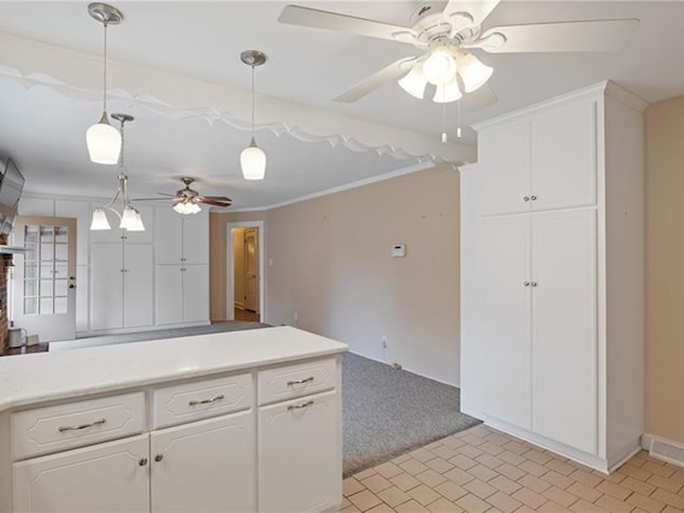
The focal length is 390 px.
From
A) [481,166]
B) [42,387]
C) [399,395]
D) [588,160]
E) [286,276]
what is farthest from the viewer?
[286,276]

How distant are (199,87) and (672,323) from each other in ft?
10.8

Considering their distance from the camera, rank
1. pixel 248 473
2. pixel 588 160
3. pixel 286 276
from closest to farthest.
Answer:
pixel 248 473, pixel 588 160, pixel 286 276

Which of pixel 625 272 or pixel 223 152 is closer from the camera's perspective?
pixel 625 272

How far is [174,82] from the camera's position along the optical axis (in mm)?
2143

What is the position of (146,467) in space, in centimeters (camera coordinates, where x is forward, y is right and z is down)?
(147, -73, 79)

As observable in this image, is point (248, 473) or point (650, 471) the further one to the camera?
point (650, 471)

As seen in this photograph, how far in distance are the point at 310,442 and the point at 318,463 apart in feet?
0.39

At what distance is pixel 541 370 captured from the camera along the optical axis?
104 inches

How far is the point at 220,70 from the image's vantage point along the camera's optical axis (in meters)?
2.11

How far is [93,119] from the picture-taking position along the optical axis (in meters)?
2.89

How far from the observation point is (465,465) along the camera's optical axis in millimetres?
2482

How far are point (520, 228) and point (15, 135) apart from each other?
4.07m

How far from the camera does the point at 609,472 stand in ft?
7.75

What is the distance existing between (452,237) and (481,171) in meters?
1.04

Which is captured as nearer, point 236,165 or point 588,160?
point 588,160

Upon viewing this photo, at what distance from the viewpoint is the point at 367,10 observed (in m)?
1.62

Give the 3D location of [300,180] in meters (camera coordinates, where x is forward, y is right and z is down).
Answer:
(5.08, -0.54, -0.99)

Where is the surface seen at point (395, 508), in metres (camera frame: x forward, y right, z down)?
(2.06, 0.28, 1.32)

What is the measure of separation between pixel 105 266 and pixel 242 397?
5647 mm

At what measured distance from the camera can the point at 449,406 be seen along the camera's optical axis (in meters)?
3.39

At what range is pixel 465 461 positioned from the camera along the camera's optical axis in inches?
99.4

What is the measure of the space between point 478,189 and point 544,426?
174 cm
